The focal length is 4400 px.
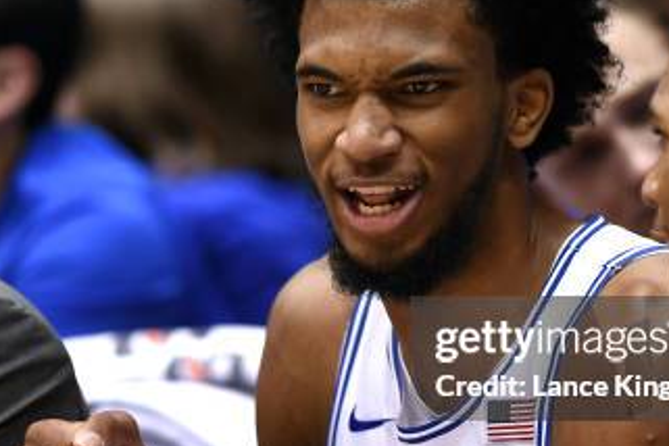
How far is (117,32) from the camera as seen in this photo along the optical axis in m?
12.1

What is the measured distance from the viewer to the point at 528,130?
7028 mm

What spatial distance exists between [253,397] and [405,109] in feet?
6.59

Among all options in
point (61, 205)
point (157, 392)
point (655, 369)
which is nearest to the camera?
point (655, 369)

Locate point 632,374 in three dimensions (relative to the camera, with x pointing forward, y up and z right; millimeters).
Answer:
(6629, -227, 449)

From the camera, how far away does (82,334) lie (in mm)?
10573

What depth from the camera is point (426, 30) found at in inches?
267

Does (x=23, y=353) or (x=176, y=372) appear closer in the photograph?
(x=23, y=353)

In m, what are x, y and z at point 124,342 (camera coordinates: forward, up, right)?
(9.04, -0.25, -0.43)

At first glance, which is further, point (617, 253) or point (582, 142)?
point (582, 142)

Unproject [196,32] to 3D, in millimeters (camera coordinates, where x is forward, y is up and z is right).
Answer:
(11935, 517, -373)

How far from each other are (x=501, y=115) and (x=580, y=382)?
19.3 inches

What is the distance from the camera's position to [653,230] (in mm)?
7574

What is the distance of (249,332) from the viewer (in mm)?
8966

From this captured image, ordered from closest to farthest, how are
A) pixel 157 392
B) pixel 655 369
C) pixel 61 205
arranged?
pixel 655 369, pixel 157 392, pixel 61 205

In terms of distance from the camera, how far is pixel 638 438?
257 inches

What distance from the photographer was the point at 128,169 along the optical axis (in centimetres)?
1134

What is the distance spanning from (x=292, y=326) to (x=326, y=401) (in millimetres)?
180

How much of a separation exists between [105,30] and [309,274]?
4.51m

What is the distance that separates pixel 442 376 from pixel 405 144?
435 millimetres

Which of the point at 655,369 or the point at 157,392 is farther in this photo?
the point at 157,392

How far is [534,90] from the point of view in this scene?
703cm

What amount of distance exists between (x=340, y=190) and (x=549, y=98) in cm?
41
